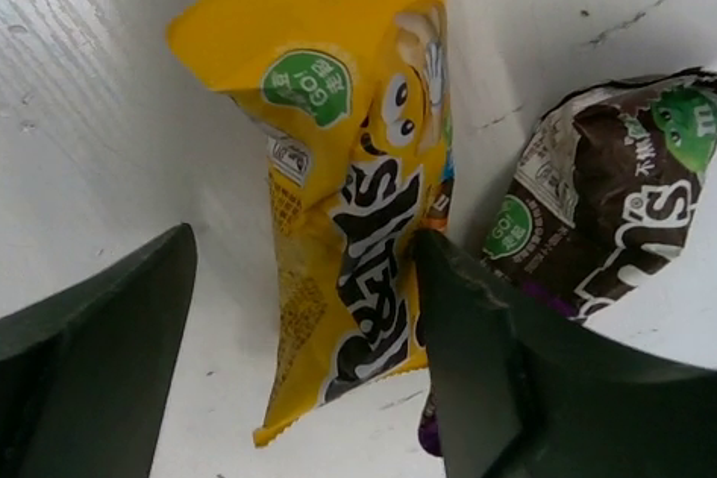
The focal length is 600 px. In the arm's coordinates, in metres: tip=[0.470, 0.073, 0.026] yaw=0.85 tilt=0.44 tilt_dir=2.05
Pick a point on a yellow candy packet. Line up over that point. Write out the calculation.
Yellow candy packet: at (323, 41)
Going straight down, the gripper lands at: (304, 239)
Error right in the picture ≈ 0.000 m
Error up in the picture ≈ 0.057 m
Picture right, in the arm's axes = (cos(yaw), sin(yaw)) = (cos(0.85), sin(0.85)) = (0.660, 0.751)
Picture up, in the arm's axes = (-sin(yaw), cos(yaw)) = (-0.751, 0.660)
Move = error right × picture right + error up × picture up = 0.000 × (0.660, 0.751) + 0.057 × (-0.751, 0.660) = (-0.043, 0.038) m
Goal = tip + move = (0.470, 0.073) + (-0.043, 0.038) = (0.427, 0.111) m
Length of the move = √((-0.043)² + 0.038²) = 0.057 m
Already lined up (within 0.02 m)? 0.057 ≥ 0.02, so no
